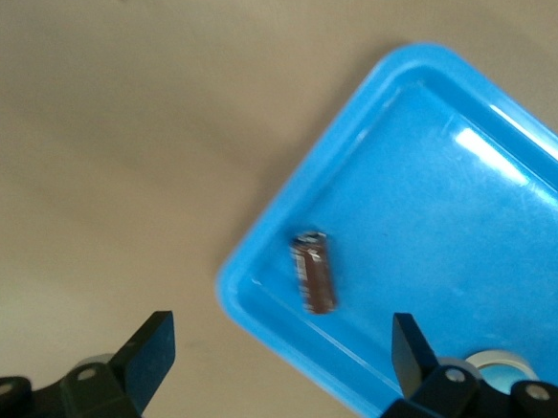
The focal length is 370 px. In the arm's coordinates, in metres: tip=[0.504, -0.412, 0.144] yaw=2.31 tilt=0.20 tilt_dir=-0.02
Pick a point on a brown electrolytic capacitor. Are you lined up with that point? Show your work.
Brown electrolytic capacitor: at (313, 271)
Going straight down, the gripper lands at: (316, 232)
Error right in the picture ~ -0.001 m
Error up in the picture ~ -0.025 m
Picture right, in the arm's axes = (cos(yaw), sin(yaw)) = (cos(2.31), sin(2.31)) = (-0.674, 0.739)
Picture up, in the arm's axes = (-sin(yaw), cos(yaw)) = (-0.739, -0.674)
Move = error right * picture right + error up * picture up = -0.001 * (-0.674, 0.739) + (-0.025) * (-0.739, -0.674) = (0.019, 0.016) m
New position = tip + move = (0.504, -0.412) + (0.019, 0.016) = (0.523, -0.396) m
Length of the move = sqrt(0.019**2 + 0.016**2) = 0.025 m
Lined up (within 0.02 m)? 0.025 >= 0.02, so no
